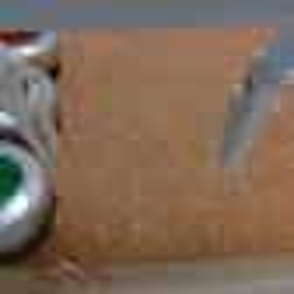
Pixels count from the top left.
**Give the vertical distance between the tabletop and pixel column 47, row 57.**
about 33 mm

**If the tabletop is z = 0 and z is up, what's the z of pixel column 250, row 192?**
about 0 mm

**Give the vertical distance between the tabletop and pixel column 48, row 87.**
about 41 mm

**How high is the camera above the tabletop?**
about 218 mm

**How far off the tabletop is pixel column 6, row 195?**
about 36 mm

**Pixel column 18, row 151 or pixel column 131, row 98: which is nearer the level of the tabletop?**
pixel column 131, row 98

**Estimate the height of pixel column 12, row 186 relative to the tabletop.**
about 36 mm

